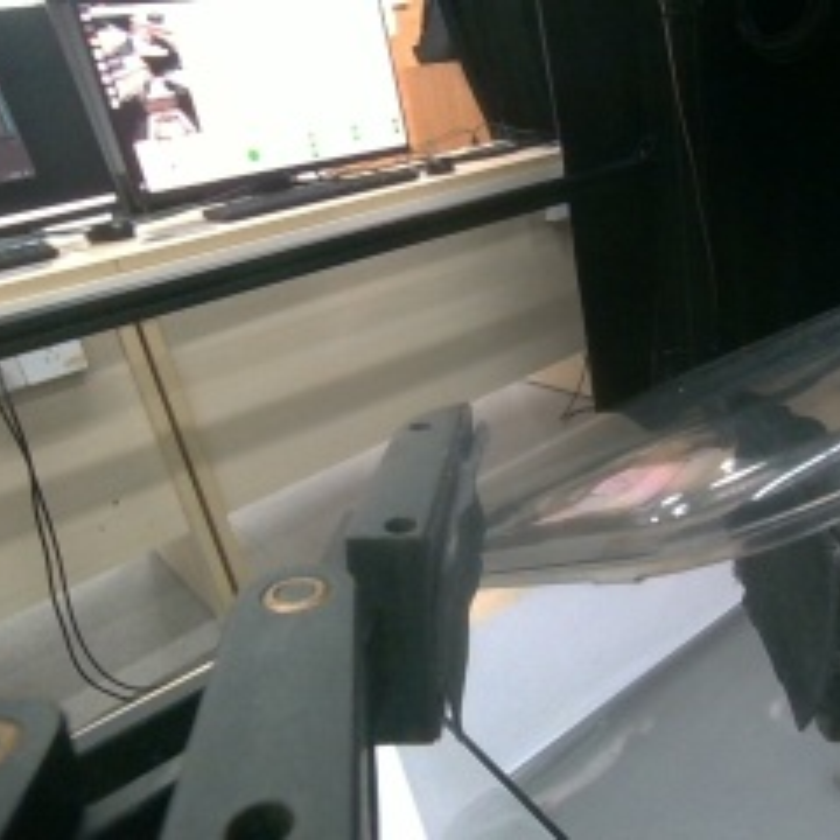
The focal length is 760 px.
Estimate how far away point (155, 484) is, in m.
1.297
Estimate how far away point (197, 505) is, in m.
1.356
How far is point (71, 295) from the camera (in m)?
0.872
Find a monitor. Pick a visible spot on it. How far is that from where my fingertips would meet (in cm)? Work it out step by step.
Where the fingertips would meet: at (598, 471), depth ~ 11.4 cm
Monitor: at (239, 85), depth ~ 150.5 cm
Forward = object depth - fingertip depth = 150.5 - 11.4 = 139.1 cm
Right of the fingertips ~ -59.5 cm
Down from the fingertips ~ -67.5 cm
Straight-line distance = sqrt(forward**2 + right**2 + down**2) = sqrt(139.1**2 + (-59.5)**2 + (-67.5)**2) = 165.7 cm
